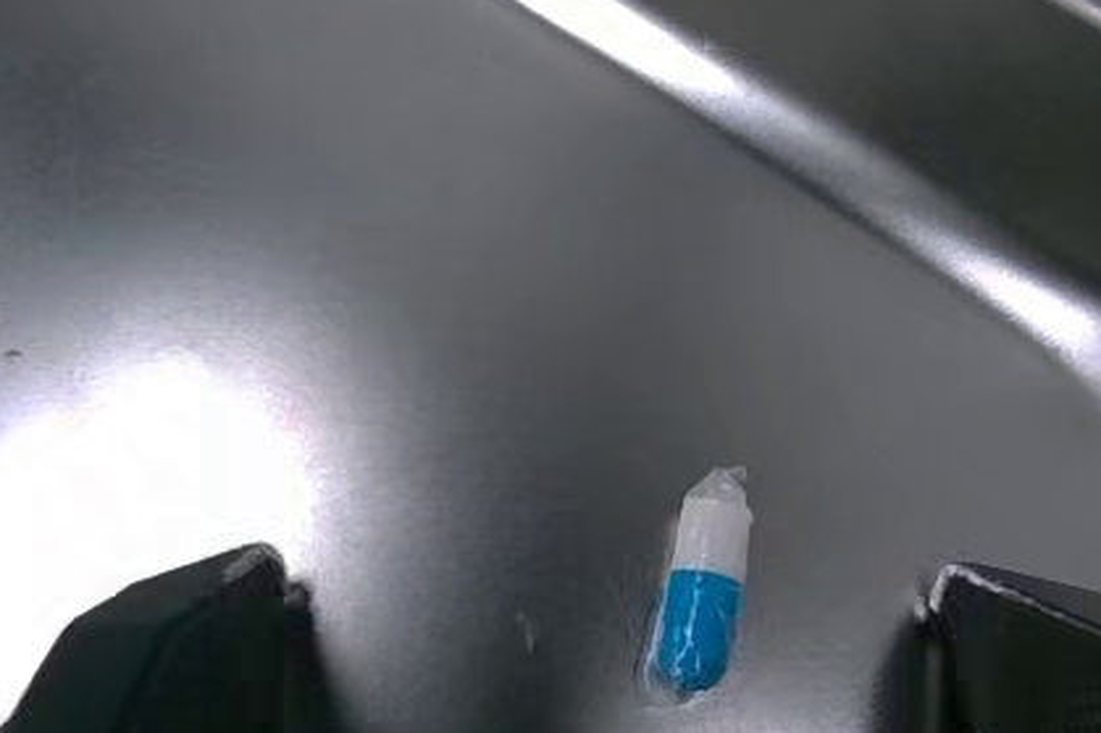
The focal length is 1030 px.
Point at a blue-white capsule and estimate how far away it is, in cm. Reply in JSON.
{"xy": [708, 558], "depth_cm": 10.7}
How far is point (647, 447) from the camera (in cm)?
11.1
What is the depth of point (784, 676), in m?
0.10
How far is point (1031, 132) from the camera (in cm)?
10.9
